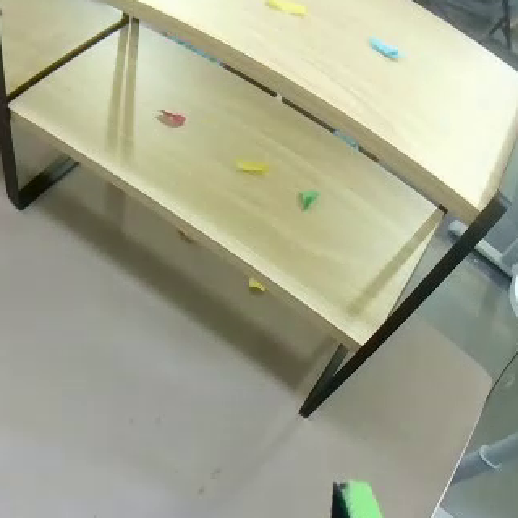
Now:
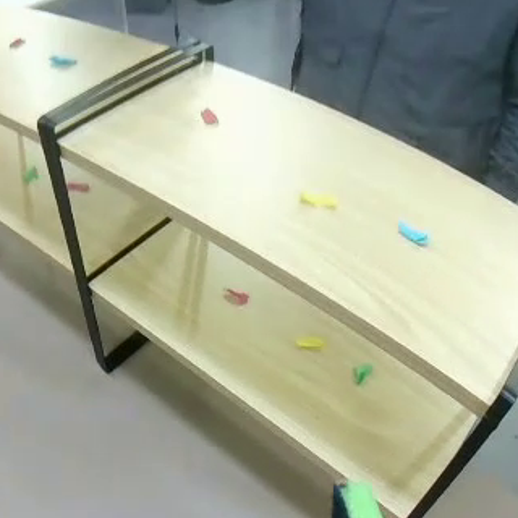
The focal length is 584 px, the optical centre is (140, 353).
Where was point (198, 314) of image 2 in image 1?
[131, 136]
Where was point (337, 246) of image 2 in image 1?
[312, 49]
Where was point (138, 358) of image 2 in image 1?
[51, 194]
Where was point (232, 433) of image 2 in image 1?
[158, 268]
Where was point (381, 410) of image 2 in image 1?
[330, 236]
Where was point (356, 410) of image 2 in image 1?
[305, 235]
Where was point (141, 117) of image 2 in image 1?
out of view
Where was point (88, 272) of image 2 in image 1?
[7, 92]
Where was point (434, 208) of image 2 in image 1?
[400, 30]
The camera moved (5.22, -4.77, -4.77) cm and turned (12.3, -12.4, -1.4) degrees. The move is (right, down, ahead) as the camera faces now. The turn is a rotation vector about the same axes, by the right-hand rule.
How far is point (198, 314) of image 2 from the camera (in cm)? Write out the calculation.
Match in image 1: (131, 136)
Lens distortion: too large to triangulate
Depth by eye ≈ 58.4 cm
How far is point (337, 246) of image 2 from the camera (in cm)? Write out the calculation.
Match in image 1: (312, 49)
Lens distortion: too large to triangulate
Depth by eye ≈ 38.0 cm
